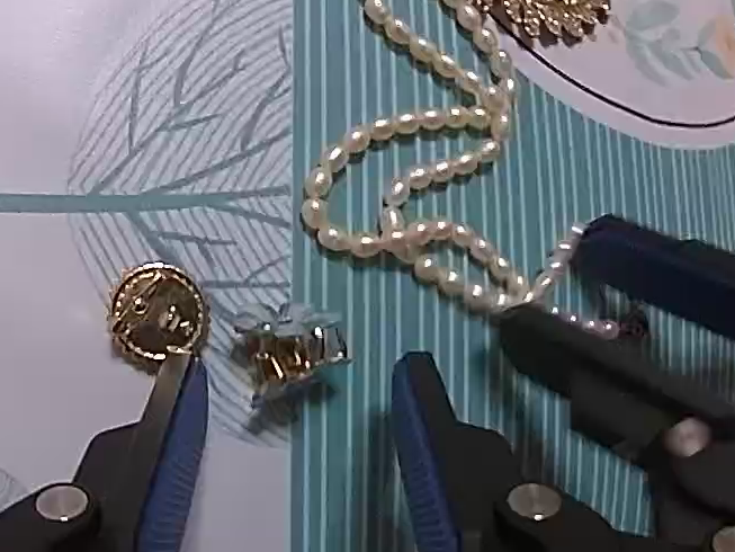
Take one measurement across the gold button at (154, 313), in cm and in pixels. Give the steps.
Actual size ≈ 2.0 cm
Endpoints: (110, 330), (202, 295)
Size in the image = √((202 − 110)² + (330 − 295)²) = 98 px
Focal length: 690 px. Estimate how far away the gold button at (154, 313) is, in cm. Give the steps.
Distance from the camera = focal length × actual size ÷ size in the image = 690 × 2.0 ÷ 98 = 14.1 cm
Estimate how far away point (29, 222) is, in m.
0.129
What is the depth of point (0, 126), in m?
0.131
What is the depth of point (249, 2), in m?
0.152
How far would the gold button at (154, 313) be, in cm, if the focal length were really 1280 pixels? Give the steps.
Distance from the camera = focal length × actual size ÷ size in the image = 1280 × 2.0 ÷ 98 = 26.1 cm
